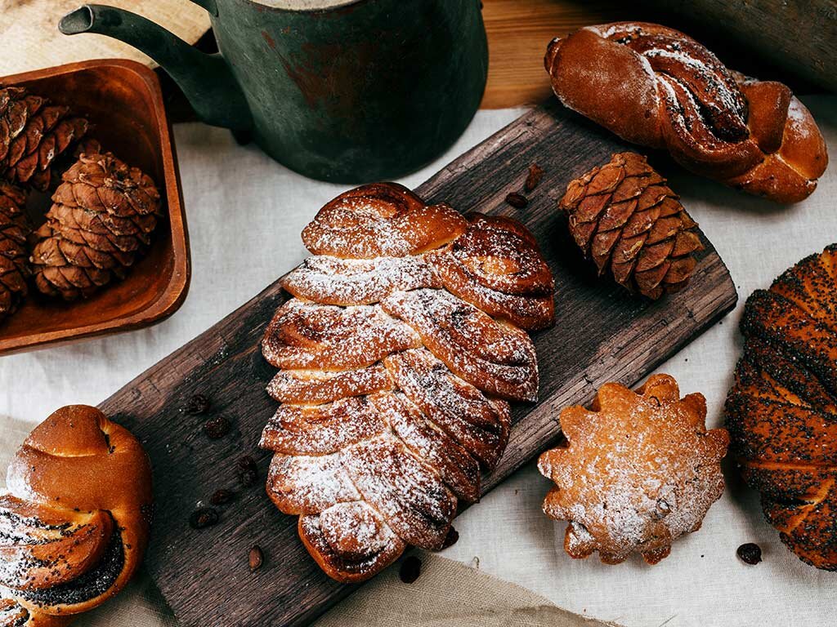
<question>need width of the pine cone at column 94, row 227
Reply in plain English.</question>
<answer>Around 4.6 cm, I'd say.</answer>
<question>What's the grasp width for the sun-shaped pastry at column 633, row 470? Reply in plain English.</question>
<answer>About 8.9 cm, judging by the image.</answer>
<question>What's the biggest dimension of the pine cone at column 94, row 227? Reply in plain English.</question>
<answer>It measures roughly 6.9 cm.</answer>
